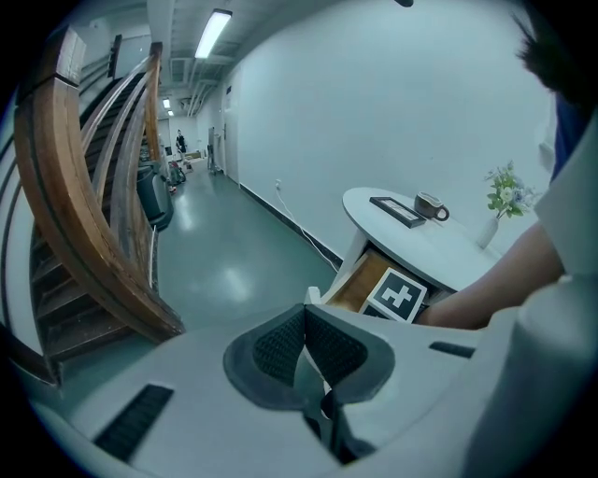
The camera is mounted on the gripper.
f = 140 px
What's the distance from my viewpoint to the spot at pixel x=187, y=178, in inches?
About 99.6 inches
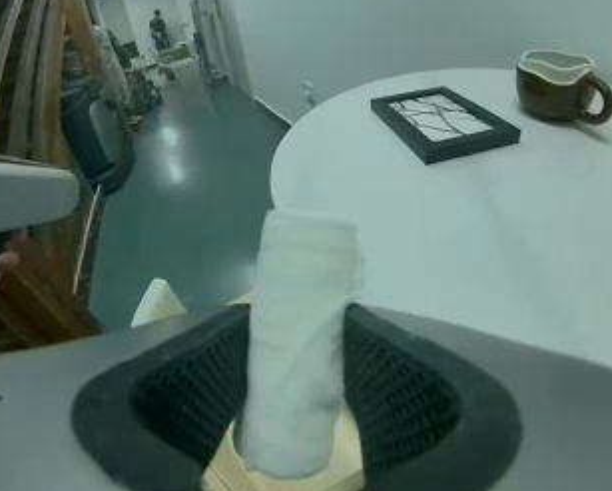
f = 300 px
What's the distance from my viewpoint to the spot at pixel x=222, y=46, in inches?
About 111.6 inches
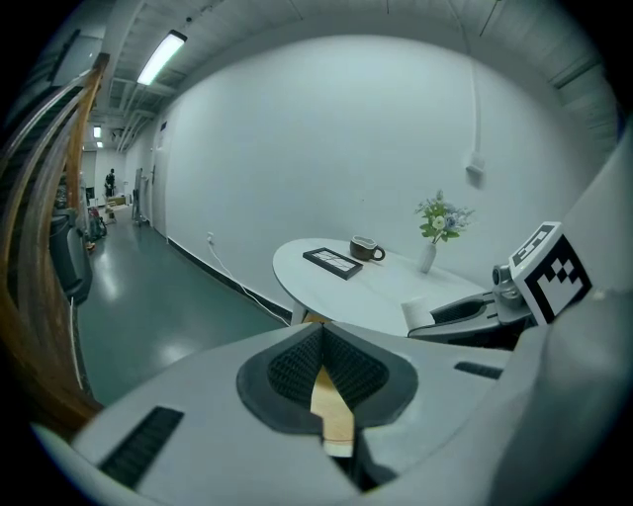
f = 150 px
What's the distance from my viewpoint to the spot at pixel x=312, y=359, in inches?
About 3.4 inches
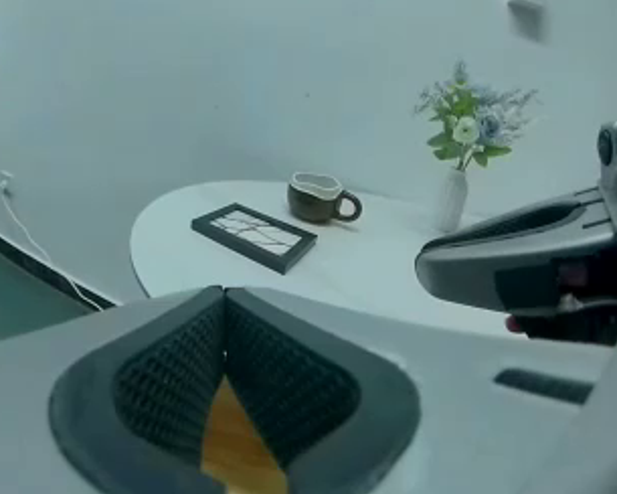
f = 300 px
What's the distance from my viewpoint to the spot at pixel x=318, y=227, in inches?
About 21.1 inches
